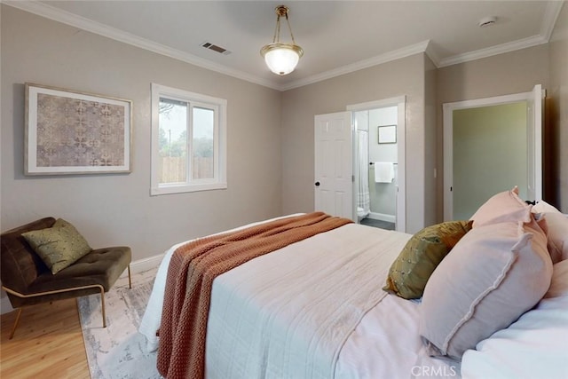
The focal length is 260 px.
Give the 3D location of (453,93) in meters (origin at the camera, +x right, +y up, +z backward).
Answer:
(2.23, 1.27, -3.43)

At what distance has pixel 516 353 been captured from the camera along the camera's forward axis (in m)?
0.58

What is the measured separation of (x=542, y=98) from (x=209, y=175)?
4.12m

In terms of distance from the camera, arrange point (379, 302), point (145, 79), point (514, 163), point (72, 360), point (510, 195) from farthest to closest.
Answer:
point (514, 163) → point (145, 79) → point (72, 360) → point (510, 195) → point (379, 302)

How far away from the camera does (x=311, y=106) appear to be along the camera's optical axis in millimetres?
4262

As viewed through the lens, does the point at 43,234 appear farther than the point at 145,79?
No

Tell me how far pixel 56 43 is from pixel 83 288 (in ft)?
7.46

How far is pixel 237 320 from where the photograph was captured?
1.11m

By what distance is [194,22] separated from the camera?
263 centimetres

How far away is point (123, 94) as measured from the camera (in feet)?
9.43

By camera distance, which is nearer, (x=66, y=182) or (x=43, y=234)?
(x=43, y=234)

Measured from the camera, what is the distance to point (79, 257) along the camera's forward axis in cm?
223

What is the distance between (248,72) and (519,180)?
4799 millimetres

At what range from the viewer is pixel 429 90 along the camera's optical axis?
327 cm

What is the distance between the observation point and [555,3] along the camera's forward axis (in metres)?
2.26

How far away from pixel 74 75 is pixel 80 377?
2.60m

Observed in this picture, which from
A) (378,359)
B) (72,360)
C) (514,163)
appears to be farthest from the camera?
(514,163)

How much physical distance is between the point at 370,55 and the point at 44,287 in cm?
406

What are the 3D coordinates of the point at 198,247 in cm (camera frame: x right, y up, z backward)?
(-53, -36, -161)

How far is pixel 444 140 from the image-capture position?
353 centimetres

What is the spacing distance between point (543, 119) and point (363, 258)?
2.94 m

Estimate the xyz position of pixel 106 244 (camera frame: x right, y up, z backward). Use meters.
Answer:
(-1.92, -0.59, -2.80)

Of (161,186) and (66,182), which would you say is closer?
(66,182)
